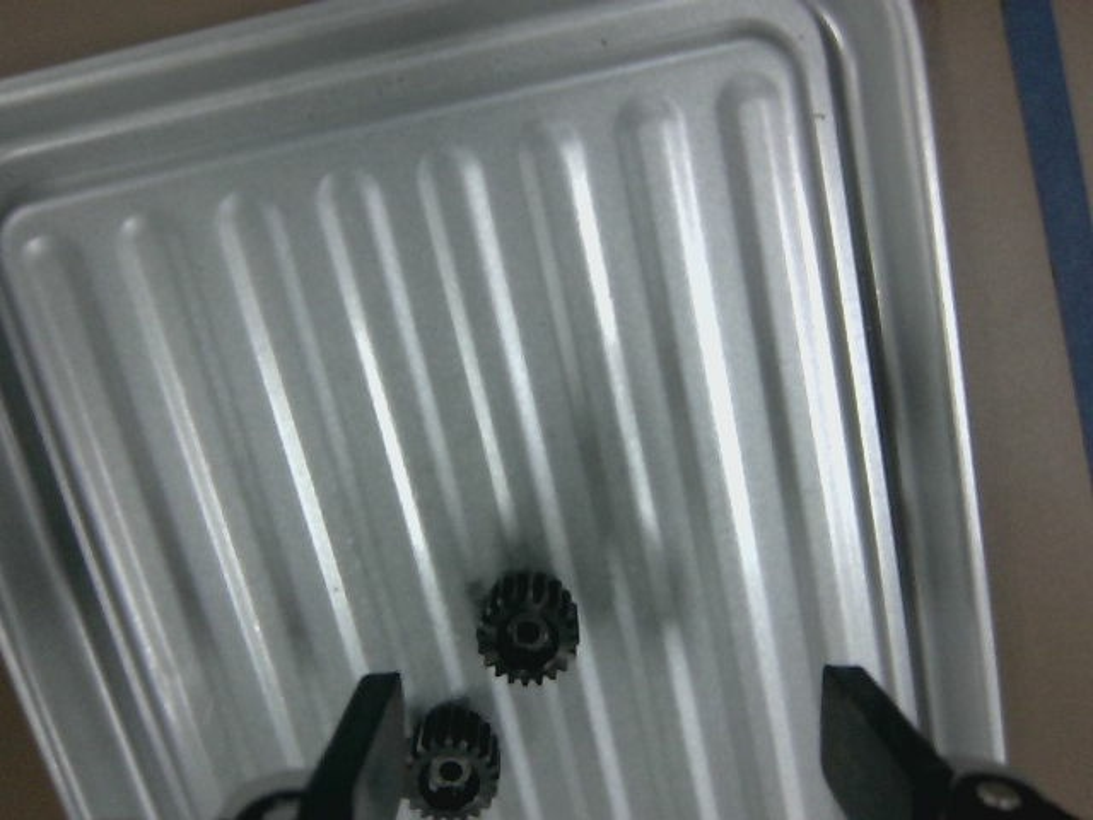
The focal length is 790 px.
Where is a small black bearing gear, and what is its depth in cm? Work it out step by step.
Pixel: (530, 631)
Opposite edges: (518, 679), (541, 572)
Span in pixels = sqrt((541 - 518)^2 + (679 - 572)^2) = 109 px
Physical span: about 2.3 cm
Distance from the camera = focal length * physical span / span in pixels = 790 * 2.3 / 109 = 16.7 cm
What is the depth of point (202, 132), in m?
0.153
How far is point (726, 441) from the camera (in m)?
0.168
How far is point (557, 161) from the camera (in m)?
0.156
